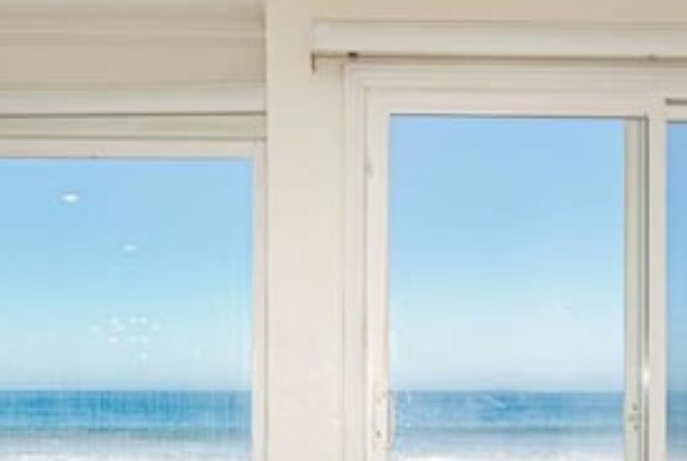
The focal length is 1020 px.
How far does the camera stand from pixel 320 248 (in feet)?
11.1

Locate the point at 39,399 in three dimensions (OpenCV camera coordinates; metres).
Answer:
(-1.23, 0.68, 4.01)

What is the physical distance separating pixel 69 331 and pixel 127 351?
0.25m

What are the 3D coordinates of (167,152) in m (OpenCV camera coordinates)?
(-0.71, -0.31, 4.11)

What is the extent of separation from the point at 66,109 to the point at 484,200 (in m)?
1.67

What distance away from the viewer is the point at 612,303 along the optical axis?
343cm

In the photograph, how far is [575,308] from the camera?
343cm

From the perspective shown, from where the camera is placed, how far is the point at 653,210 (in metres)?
3.44

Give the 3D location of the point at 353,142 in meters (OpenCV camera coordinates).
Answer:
(0.03, -0.28, 3.41)

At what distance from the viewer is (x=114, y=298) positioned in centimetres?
407

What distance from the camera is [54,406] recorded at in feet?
13.2

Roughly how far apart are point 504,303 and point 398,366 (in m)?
0.41

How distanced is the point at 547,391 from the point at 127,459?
1.72 m

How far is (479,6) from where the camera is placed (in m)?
3.49

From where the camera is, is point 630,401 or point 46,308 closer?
point 630,401

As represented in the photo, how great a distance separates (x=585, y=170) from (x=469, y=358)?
2.44ft

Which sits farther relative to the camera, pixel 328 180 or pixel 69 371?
pixel 69 371

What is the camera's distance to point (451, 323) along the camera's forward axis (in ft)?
11.2

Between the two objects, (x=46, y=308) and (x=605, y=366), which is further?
(x=46, y=308)

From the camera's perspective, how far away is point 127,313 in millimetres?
4059

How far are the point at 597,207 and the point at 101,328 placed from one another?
1.97 m
